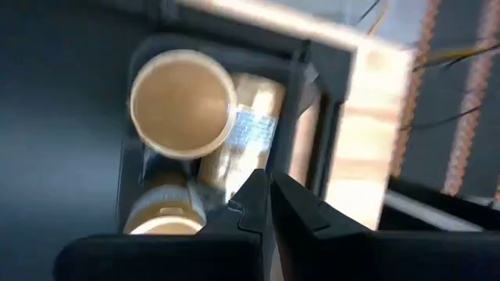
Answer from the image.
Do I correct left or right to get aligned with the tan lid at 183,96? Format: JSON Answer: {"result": "left"}
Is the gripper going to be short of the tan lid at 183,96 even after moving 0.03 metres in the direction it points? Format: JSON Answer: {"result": true}
